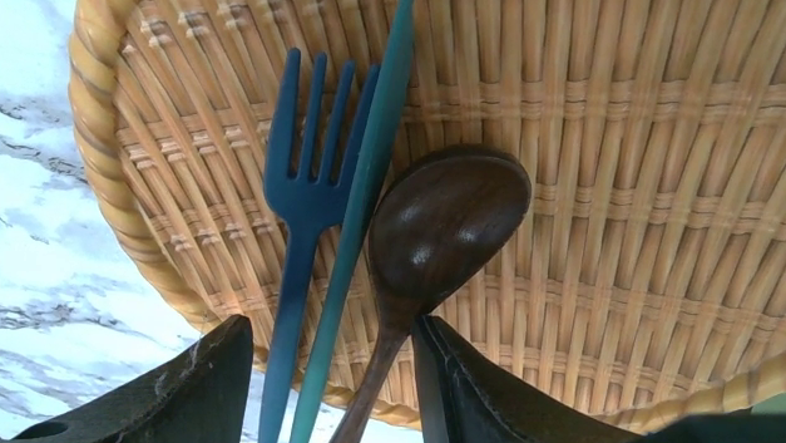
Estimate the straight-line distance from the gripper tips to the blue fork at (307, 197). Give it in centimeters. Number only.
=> 4.4
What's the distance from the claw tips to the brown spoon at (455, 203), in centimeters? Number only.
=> 5.5
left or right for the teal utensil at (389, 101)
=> right
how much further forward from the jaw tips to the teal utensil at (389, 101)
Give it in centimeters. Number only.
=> 0.5
